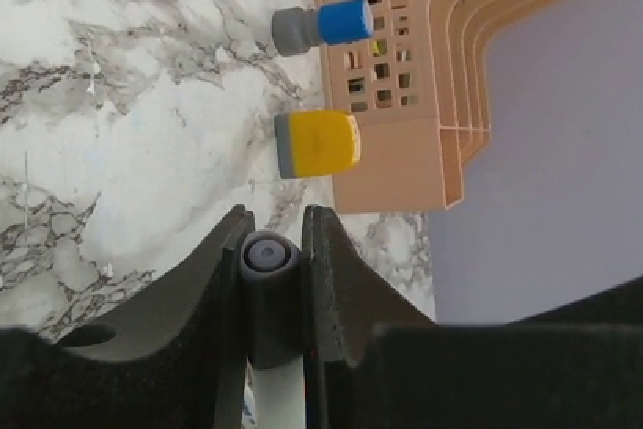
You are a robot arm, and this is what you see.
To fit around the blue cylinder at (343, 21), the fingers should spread 1.4 inches.
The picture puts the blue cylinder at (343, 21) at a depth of 15.9 inches.
